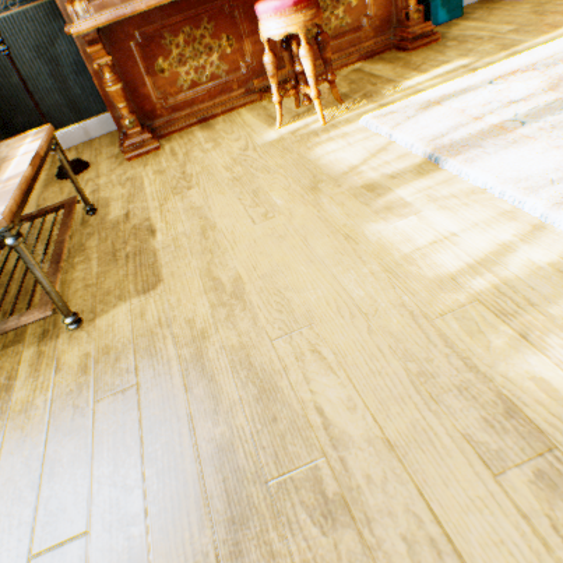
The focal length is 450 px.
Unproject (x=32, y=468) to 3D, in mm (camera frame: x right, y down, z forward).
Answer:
(-742, 555, 1303)

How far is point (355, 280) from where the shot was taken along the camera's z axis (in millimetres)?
1605

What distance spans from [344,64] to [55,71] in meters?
2.46

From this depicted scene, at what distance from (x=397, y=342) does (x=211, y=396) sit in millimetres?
576

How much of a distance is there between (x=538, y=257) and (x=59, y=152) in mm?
2336

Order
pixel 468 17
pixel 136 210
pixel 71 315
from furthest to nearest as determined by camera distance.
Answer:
pixel 468 17 > pixel 136 210 > pixel 71 315

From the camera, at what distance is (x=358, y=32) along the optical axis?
3580 millimetres

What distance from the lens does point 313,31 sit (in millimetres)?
3485

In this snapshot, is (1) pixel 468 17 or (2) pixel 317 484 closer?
(2) pixel 317 484

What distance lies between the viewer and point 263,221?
6.83ft

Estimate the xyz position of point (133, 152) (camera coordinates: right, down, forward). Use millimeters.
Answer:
(-1103, -955, 3223)

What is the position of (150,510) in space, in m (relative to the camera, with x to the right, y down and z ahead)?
(-0.33, 0.57, 1.12)

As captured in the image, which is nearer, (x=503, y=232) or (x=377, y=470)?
(x=377, y=470)

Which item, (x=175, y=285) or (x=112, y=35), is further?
(x=112, y=35)

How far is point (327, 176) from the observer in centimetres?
227

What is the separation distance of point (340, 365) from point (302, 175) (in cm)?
130

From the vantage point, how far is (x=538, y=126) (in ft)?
6.70

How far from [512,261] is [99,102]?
375 centimetres

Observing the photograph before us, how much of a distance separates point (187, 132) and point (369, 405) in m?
2.87

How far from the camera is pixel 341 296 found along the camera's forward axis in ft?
5.10

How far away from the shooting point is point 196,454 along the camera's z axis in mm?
1213

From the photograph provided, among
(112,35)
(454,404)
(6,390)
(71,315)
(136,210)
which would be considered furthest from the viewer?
(112,35)

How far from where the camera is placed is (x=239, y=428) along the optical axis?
1245mm
